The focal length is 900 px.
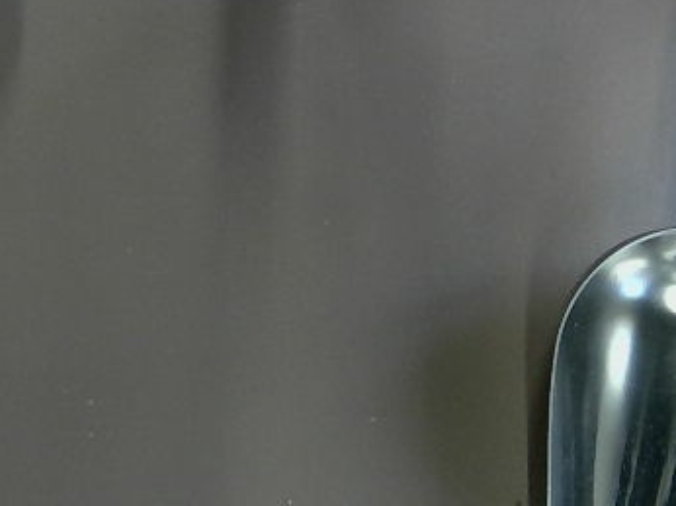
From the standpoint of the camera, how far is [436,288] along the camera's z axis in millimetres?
353

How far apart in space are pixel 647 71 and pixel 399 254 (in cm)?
12.8

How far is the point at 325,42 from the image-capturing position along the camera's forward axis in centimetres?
36.2

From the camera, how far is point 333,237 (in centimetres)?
35.3

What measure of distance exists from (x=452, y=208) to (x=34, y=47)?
0.574 feet

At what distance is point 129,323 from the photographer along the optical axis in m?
0.346

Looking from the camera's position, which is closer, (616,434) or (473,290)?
(616,434)

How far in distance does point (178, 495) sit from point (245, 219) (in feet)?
0.350

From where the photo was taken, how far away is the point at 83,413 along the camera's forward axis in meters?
0.342

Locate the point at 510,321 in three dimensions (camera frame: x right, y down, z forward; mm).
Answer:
(68, 27, 353)

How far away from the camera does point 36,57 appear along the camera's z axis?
357 mm

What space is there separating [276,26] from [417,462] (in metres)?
0.180

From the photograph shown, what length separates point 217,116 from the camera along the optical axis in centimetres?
35.7

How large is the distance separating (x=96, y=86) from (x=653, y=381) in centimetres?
24.1

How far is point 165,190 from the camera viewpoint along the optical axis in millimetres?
353

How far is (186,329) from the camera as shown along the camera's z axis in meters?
0.347

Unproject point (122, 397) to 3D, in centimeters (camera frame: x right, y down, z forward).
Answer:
(-8.1, 5.4, 34.3)

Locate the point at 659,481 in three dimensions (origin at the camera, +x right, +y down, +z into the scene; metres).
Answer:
(0.118, 0.084, 0.328)

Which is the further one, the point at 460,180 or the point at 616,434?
the point at 460,180

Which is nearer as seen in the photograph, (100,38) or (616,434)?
(616,434)

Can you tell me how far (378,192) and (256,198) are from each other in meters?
0.048
